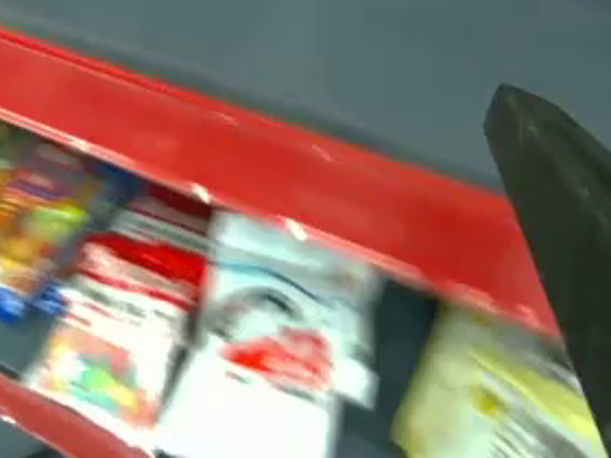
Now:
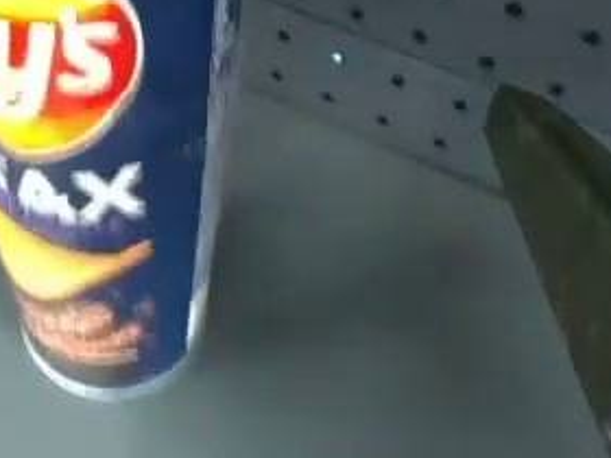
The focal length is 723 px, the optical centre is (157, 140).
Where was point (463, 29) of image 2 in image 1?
out of view
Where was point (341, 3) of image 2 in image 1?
out of view
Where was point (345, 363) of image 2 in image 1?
out of view
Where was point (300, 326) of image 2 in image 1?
out of view
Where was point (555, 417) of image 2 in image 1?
out of view
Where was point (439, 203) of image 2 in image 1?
out of view
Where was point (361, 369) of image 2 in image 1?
out of view
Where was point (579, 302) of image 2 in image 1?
on the gripper
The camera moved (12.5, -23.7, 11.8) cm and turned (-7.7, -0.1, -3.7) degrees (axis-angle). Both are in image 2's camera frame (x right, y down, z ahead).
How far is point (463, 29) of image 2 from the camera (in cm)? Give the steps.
In image 1: out of view, so can't triangulate
Depth ≈ 26.4 cm
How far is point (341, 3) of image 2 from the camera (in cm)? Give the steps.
In image 1: out of view, so can't triangulate
Depth ≈ 28.4 cm
